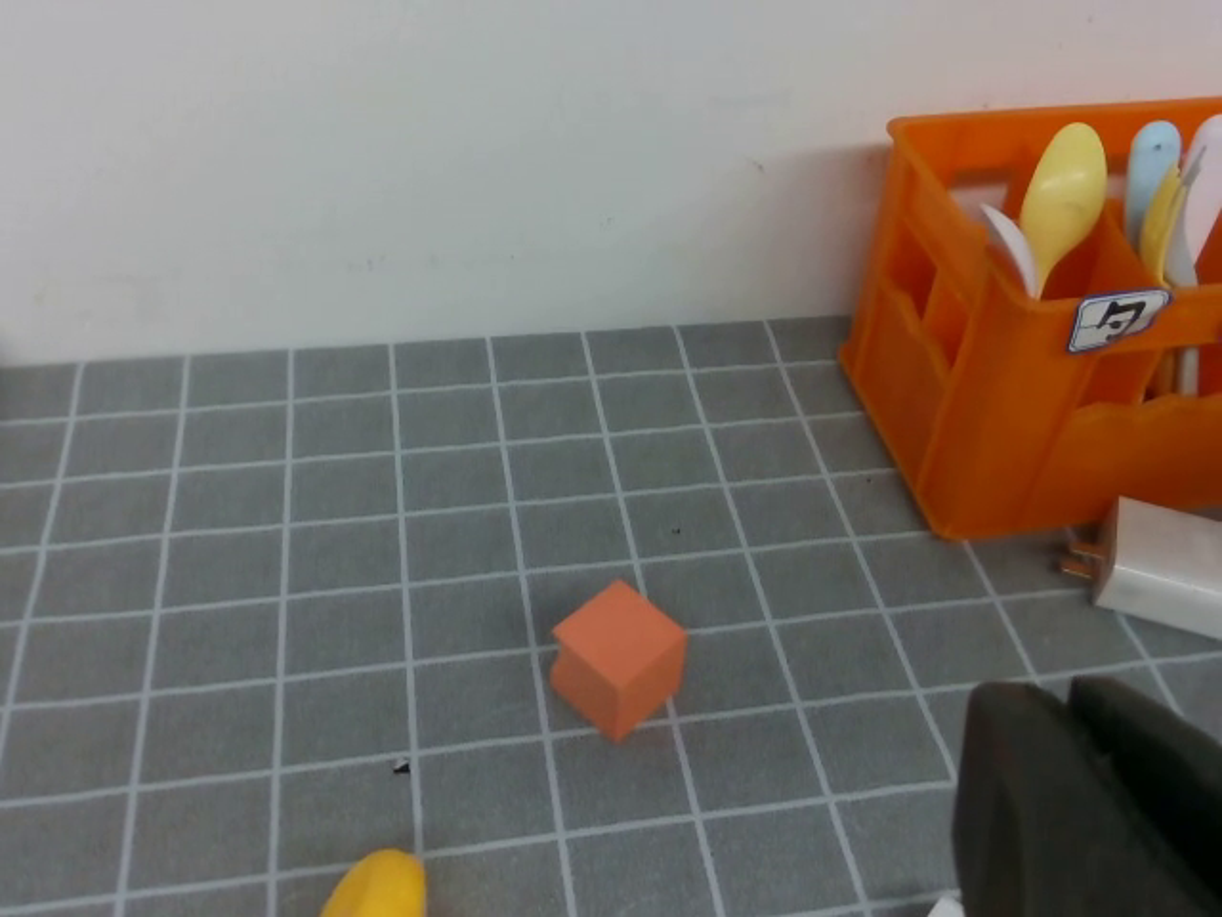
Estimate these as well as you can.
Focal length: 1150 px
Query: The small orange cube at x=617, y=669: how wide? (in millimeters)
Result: 50
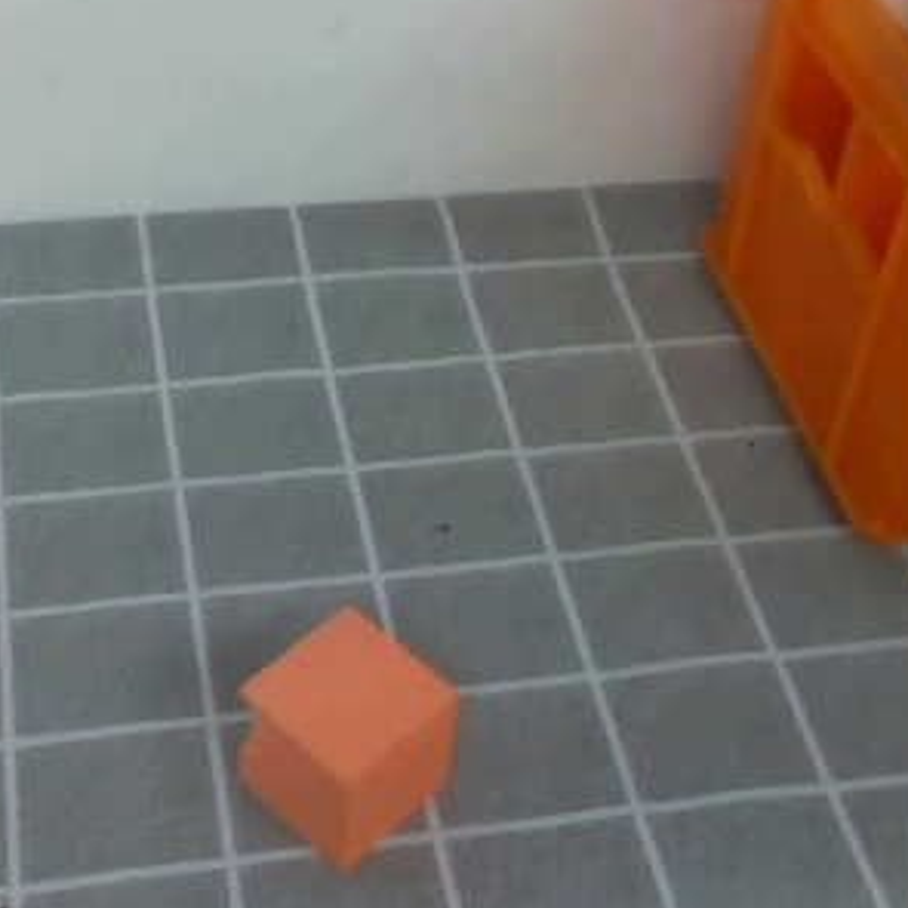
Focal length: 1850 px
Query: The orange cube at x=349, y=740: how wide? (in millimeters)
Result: 51
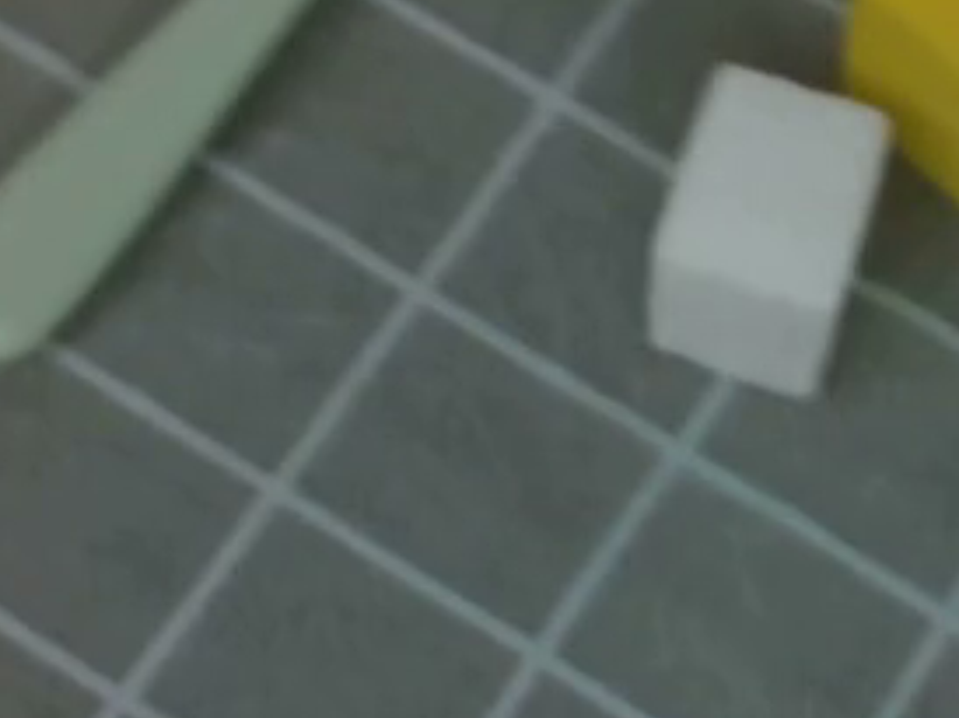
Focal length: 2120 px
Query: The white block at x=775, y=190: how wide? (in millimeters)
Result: 27
